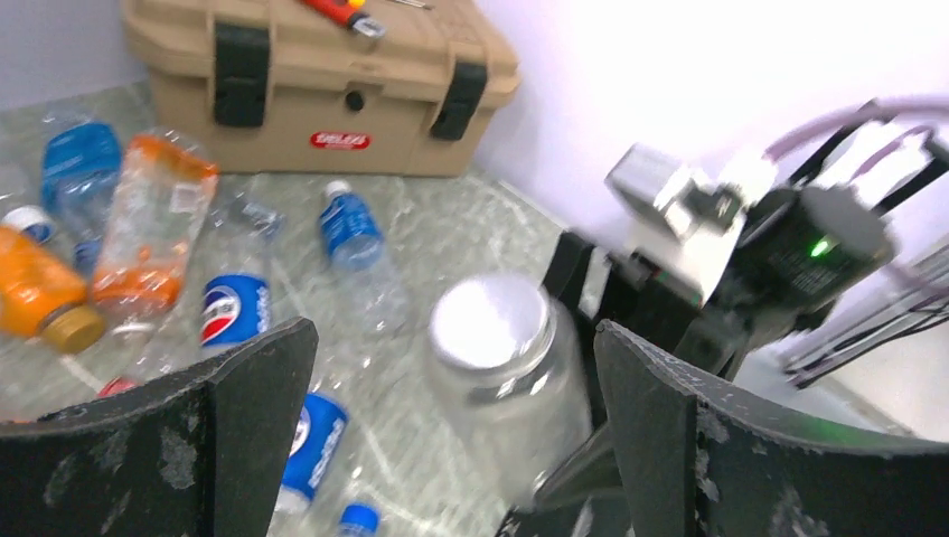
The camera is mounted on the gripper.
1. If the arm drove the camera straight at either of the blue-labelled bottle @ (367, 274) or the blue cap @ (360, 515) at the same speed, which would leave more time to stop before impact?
the blue-labelled bottle
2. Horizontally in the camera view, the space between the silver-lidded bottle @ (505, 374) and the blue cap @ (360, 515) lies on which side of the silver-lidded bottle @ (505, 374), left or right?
left
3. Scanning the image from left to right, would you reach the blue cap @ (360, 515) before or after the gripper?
before
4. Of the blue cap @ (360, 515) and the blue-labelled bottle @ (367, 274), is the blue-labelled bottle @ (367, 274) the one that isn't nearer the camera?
yes
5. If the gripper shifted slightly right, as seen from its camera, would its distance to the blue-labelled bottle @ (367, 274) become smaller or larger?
larger
